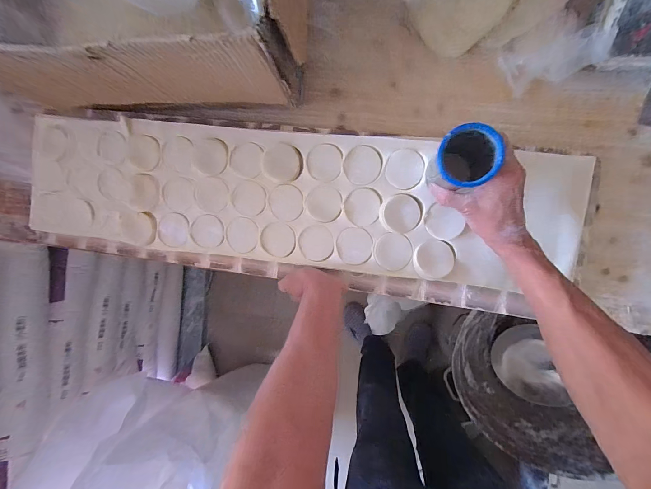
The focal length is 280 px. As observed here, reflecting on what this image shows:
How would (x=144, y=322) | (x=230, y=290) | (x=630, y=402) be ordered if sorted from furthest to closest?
1. (x=230, y=290)
2. (x=144, y=322)
3. (x=630, y=402)

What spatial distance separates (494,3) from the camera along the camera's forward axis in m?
0.44

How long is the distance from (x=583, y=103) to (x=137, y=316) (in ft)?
4.41

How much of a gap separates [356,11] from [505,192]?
1.391 feet

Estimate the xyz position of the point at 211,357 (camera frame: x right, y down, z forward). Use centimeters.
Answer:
(-52.3, 51.7, 129.9)

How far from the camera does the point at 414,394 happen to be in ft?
3.70

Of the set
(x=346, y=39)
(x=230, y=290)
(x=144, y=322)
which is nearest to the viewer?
(x=346, y=39)

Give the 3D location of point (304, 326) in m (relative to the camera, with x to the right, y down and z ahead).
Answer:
(-0.028, 0.114, 0.392)

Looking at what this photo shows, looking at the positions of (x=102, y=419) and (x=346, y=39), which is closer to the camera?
(x=346, y=39)

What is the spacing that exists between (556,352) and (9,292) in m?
1.05

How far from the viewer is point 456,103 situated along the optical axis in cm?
48.8

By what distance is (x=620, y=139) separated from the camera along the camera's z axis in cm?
46.6

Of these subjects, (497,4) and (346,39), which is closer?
(497,4)

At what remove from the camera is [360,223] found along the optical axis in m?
0.49

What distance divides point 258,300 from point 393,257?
1032 mm

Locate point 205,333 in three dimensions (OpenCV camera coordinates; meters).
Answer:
(-0.547, 0.407, 1.296)

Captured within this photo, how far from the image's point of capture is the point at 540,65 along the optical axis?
44.1 centimetres

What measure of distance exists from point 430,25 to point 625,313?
22.75 inches

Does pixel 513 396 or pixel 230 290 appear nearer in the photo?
pixel 513 396

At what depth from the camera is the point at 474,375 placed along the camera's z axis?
33.36 inches

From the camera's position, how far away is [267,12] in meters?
0.31

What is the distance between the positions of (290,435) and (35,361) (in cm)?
83.7

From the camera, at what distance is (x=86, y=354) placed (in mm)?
847
